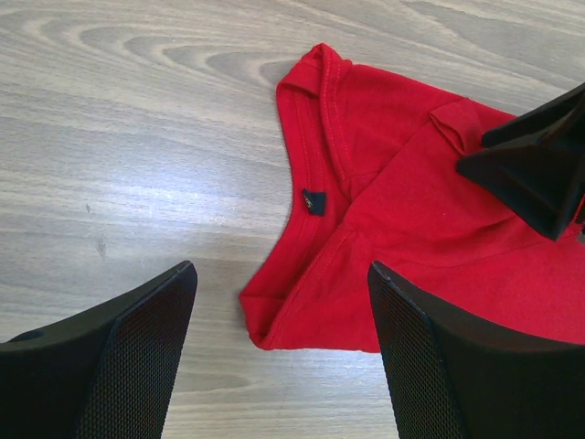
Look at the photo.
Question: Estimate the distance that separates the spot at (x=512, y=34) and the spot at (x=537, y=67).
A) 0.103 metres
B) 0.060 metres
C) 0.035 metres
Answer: C)

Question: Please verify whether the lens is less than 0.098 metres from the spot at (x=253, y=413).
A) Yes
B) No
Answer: B)

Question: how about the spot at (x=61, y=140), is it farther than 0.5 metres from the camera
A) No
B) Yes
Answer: A)

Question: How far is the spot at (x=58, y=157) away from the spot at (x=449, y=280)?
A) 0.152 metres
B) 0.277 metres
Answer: B)

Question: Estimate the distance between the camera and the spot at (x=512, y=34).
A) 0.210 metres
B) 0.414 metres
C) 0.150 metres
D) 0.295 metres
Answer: D)

